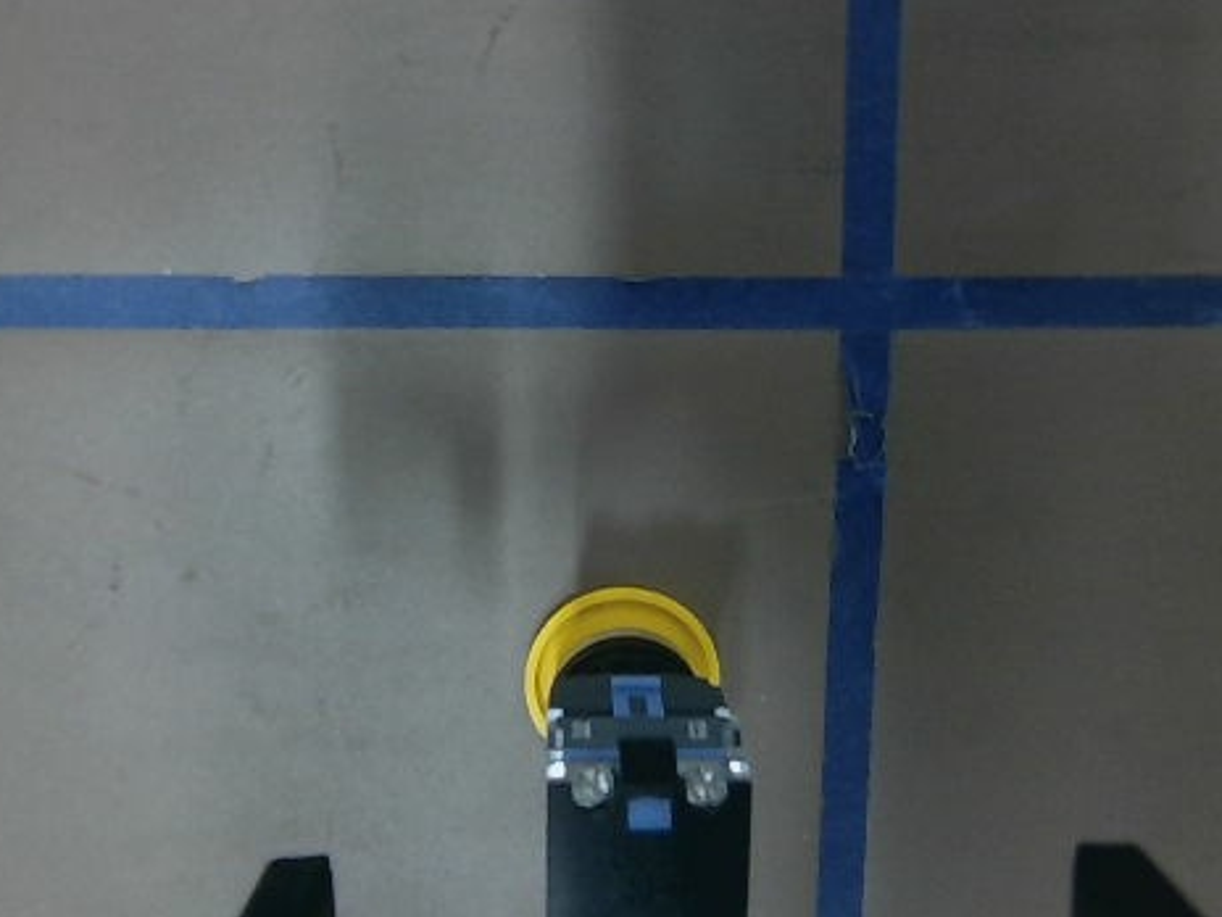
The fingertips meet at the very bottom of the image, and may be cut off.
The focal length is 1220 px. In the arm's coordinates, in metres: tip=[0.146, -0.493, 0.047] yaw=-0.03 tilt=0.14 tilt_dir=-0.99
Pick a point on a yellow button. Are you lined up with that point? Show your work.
Yellow button: pixel (649, 818)
Where the gripper would land: (694, 877)
Gap right in the image ≈ -0.005 m
Gap up in the image ≈ 0.009 m
Image right, in the arm's axes = (cos(yaw), sin(yaw)) = (cos(-0.03), sin(-0.03)) = (1.000, -0.030)
Image up, in the arm's axes = (-sin(yaw), cos(yaw)) = (0.030, 1.000)
Move = gap right × image right + gap up × image up = -0.005 × (1.000, -0.030) + 0.009 × (0.030, 1.000) = (-0.005, 0.009) m
Goal = tip + move = (0.146, -0.493) + (-0.005, 0.009) = (0.141, -0.484) m
Distance to move = √((-0.005)² + 0.009²) = 0.010 m
Lined up (within 0.02 m)? 0.010 < 0.02, so yes
